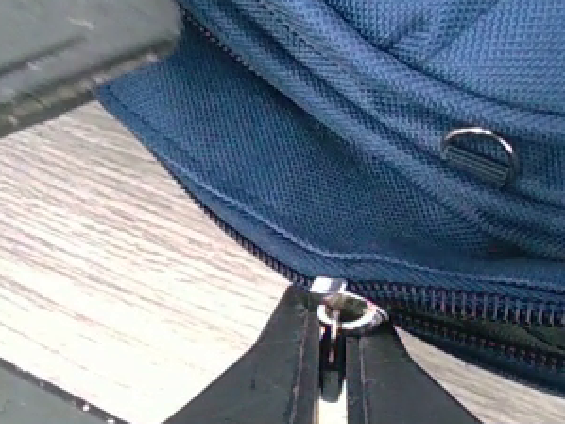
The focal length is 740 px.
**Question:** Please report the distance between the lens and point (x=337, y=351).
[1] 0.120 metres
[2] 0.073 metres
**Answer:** 1

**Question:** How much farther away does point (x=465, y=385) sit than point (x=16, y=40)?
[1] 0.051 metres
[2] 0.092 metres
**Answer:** 2

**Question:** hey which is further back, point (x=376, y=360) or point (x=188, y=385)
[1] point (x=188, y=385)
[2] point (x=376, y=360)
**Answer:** 1

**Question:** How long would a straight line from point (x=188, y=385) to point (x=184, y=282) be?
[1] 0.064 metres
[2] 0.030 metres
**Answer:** 2

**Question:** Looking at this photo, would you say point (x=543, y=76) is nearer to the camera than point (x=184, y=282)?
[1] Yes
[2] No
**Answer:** 1

